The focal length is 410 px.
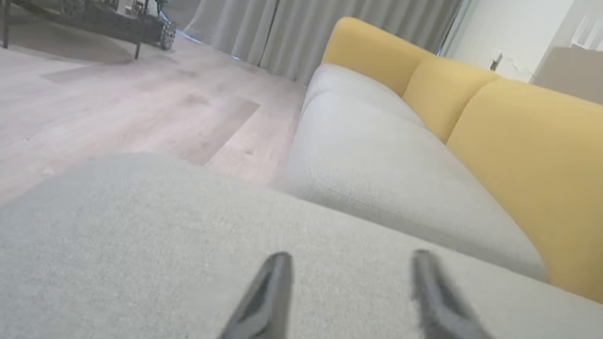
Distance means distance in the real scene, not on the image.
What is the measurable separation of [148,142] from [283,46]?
8.591ft

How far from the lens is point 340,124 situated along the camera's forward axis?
1.11 metres

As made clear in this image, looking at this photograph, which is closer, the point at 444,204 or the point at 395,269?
the point at 395,269

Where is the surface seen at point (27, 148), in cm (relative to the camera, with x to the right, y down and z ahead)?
(-72.6, -5.0, 117.8)

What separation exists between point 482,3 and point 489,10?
20.6 cm

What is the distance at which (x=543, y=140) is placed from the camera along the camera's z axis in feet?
3.45

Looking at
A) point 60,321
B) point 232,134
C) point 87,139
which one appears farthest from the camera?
point 232,134

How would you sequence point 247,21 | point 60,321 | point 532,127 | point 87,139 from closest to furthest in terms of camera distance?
point 60,321, point 532,127, point 87,139, point 247,21

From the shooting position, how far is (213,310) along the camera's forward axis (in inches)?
11.47

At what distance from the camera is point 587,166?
84.4 cm

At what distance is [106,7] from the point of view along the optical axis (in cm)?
277.8

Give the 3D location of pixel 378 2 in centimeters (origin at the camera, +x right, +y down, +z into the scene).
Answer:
(67.9, -143.2, 371.3)

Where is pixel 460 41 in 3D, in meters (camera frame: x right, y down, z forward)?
(1.237, -0.990, 3.208)

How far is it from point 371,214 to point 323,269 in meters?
0.36

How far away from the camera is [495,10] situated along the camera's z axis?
272.0 cm

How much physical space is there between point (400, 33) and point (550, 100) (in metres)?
2.79

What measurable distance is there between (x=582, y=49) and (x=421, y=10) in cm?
226.4

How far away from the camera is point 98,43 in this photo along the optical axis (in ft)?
8.24

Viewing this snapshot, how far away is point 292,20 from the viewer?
3825 mm

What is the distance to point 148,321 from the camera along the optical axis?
26.9cm

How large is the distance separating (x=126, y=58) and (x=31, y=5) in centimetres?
51.3

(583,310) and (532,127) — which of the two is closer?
(583,310)
